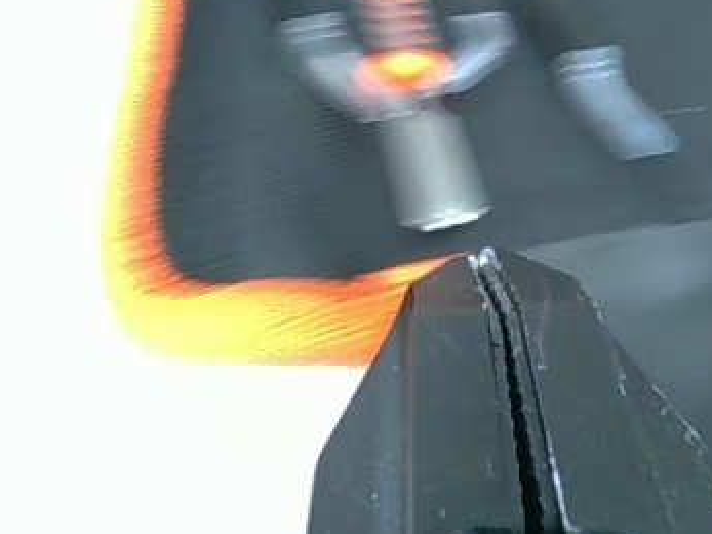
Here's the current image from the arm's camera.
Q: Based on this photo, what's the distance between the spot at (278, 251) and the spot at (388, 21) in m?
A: About 0.060 m apart.
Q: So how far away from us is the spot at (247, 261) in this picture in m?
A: Estimated at 0.116 m.
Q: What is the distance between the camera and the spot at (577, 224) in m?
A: Depth: 0.121 m.
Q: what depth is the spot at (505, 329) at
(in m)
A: Estimated at 0.076 m.
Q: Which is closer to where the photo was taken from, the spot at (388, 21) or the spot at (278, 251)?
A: It's the spot at (278, 251).
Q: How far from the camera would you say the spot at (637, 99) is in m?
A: Its depth is about 0.137 m.
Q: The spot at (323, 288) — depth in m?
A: 0.112 m.
